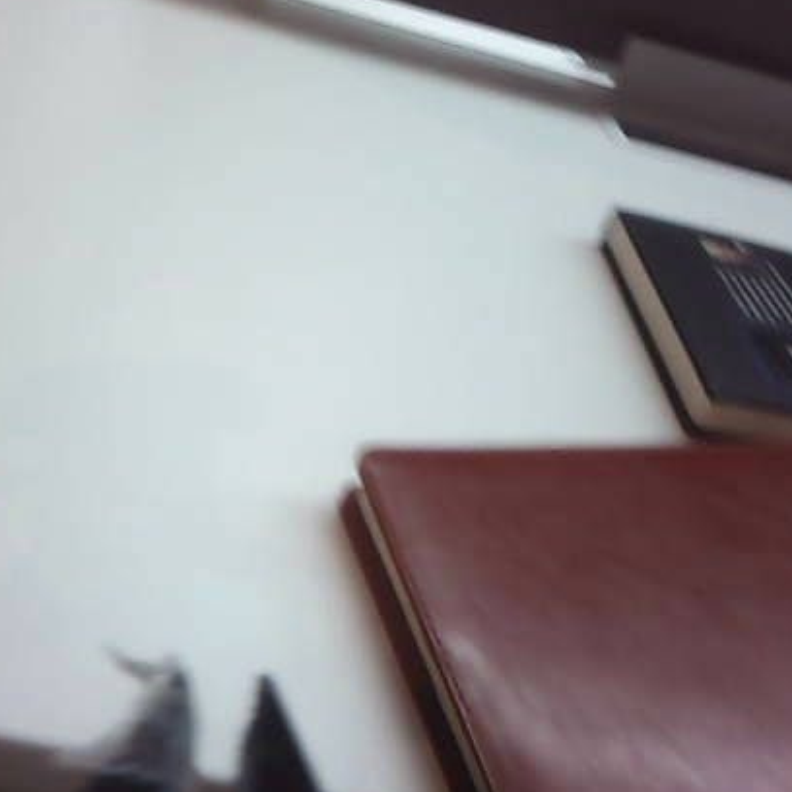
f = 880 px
nearer to end effector the black book at x=783, y=332 vs the red book at x=657, y=624 ... The red book.
